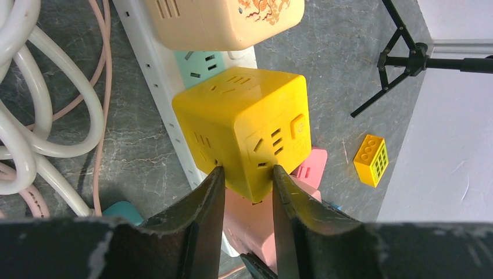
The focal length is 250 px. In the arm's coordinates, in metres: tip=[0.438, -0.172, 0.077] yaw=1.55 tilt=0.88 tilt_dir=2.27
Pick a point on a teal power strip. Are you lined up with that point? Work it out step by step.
Teal power strip: pixel (200, 64)
Going straight down, the gripper lands at: (247, 171)
Error right in the picture ≈ 0.001 m
Error up in the picture ≈ 0.059 m
Picture right, in the arm's axes = (cos(yaw), sin(yaw)) = (cos(1.55), sin(1.55)) = (0.021, 1.000)
Picture up, in the arm's axes = (-sin(yaw), cos(yaw)) = (-1.000, 0.021)
Move = error right × picture right + error up × picture up = 0.001 × (0.021, 1.000) + 0.059 × (-1.000, 0.021) = (-0.059, 0.002) m
Target = tip + move = (0.438, -0.172) + (-0.059, 0.002) = (0.379, -0.170) m
Distance to move = √((-0.059)² + 0.002²) = 0.059 m
Lined up (within 0.02 m)? 0.059 ≥ 0.02, so no
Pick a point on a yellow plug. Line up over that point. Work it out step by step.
Yellow plug: pixel (242, 111)
Going straight down, the gripper lands at: (247, 171)
Error right in the picture ≈ -0.014 m
Error up in the picture ≈ 0.041 m
Picture right, in the arm's axes = (cos(yaw), sin(yaw)) = (cos(1.55), sin(1.55)) = (0.021, 1.000)
Picture up, in the arm's axes = (-sin(yaw), cos(yaw)) = (-1.000, 0.021)
Move = error right × picture right + error up × picture up = -0.014 × (0.021, 1.000) + 0.041 × (-1.000, 0.021) = (-0.041, -0.013) m
Target = tip + move = (0.438, -0.172) + (-0.041, -0.013) = (0.397, -0.185) m
Distance to move = √((-0.041)² + (-0.013)²) = 0.043 m
Already lined up (within 0.02 m)? 0.043 ≥ 0.02, so no
